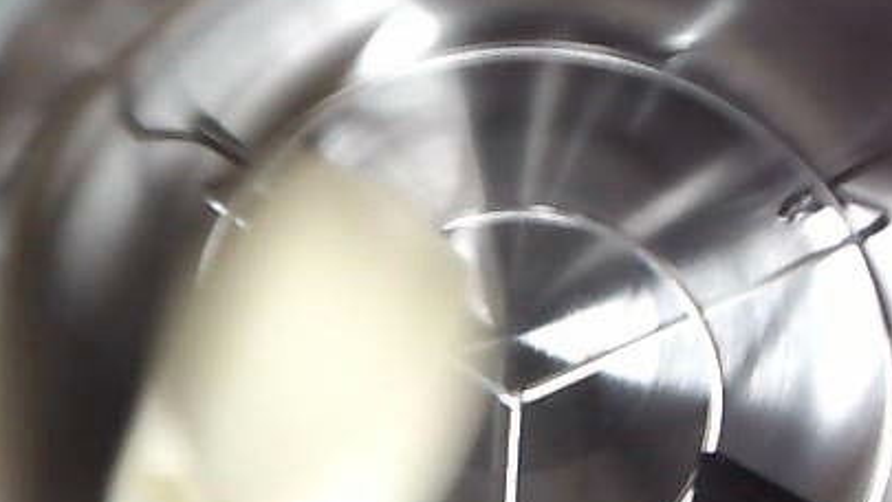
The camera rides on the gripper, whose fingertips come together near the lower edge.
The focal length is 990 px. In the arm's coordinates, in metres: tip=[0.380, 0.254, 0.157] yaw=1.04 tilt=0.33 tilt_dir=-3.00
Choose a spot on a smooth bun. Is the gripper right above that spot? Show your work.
Smooth bun: at (298, 397)
Where the gripper would land: (331, 488)
Offset right in the image ~ -0.003 m
Offset up in the image ~ 0.012 m
Image right, in the arm's axes = (cos(yaw), sin(yaw)) = (cos(1.04), sin(1.04)) = (0.506, 0.862)
Image up, in the arm's axes = (-sin(yaw), cos(yaw)) = (-0.862, 0.506)
Move = offset right * image right + offset up * image up = -0.003 * (0.506, 0.862) + 0.012 * (-0.862, 0.506) = (-0.012, 0.003) m
New position = tip + move = (0.380, 0.254) + (-0.012, 0.003) = (0.368, 0.257) m
Distance to move = sqrt((-0.012)**2 + 0.003**2) = 0.012 m
Lined up (within 0.02 m)? 0.012 < 0.02, so yes
